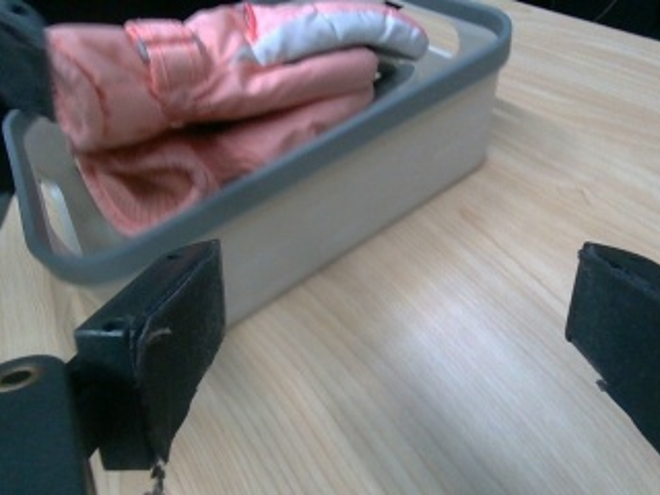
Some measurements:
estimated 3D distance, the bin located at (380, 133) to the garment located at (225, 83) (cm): 7.5
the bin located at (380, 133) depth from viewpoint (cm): 21.4
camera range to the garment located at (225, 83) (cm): 20.7
